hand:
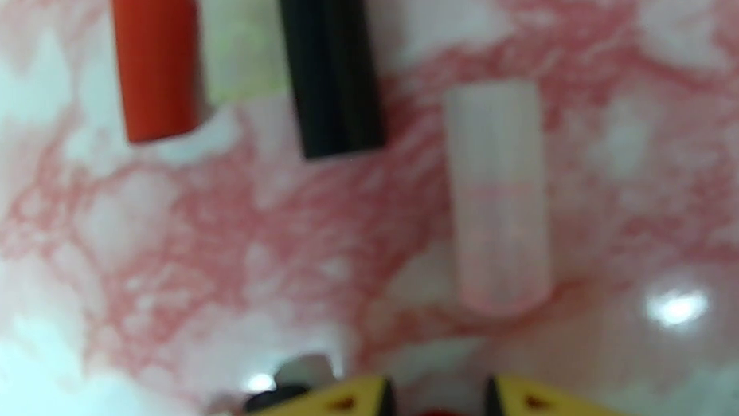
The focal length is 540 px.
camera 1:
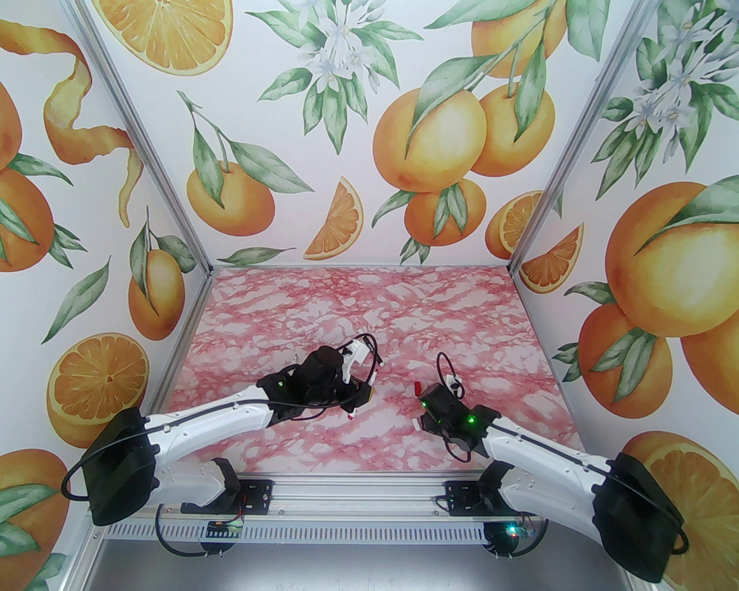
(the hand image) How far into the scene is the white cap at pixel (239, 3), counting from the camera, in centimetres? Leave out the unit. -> 8.9
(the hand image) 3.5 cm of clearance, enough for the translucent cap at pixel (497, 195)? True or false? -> True
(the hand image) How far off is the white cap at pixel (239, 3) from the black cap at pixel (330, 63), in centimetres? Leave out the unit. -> 2.3
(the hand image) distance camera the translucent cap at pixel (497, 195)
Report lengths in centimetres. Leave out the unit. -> 8.3
